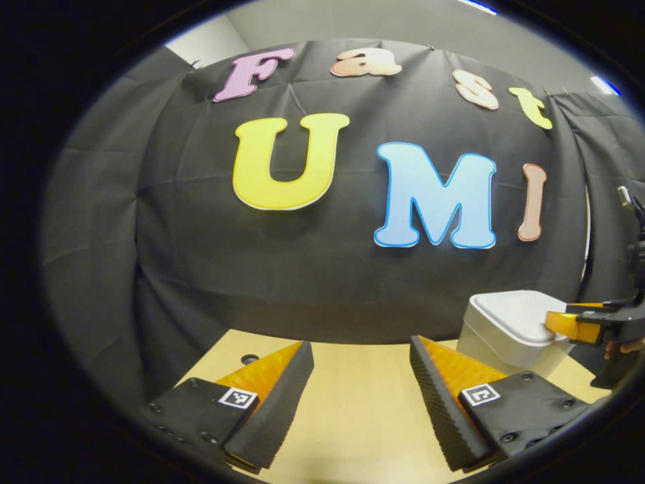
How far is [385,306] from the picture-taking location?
57.2 cm

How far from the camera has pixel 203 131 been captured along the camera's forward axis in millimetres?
602

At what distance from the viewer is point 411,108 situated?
493 millimetres

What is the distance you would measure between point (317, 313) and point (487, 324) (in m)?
0.464

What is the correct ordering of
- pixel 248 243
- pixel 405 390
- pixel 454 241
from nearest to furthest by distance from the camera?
1. pixel 405 390
2. pixel 454 241
3. pixel 248 243

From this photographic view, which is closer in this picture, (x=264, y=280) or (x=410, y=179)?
(x=410, y=179)

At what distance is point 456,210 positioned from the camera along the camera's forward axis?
0.504 m

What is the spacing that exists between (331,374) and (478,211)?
661 millimetres

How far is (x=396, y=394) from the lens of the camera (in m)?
0.372

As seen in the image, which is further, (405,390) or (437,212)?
(437,212)

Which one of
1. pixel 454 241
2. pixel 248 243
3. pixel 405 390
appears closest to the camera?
pixel 405 390

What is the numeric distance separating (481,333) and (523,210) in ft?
1.718

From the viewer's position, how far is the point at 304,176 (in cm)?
55.9

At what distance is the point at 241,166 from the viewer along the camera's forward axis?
583 mm

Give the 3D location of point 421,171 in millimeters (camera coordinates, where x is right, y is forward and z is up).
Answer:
(262, 512, 224)

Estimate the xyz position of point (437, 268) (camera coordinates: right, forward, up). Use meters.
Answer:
(0.314, 0.525, -0.083)

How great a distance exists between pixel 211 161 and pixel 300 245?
1.446 ft

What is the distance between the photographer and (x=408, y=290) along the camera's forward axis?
0.556 metres

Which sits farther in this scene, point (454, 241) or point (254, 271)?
point (254, 271)

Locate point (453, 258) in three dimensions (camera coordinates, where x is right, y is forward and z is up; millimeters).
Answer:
(358, 512, -51)

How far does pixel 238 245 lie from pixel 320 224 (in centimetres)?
25.8

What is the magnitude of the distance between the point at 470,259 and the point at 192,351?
3.792ft

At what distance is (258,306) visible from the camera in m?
0.634
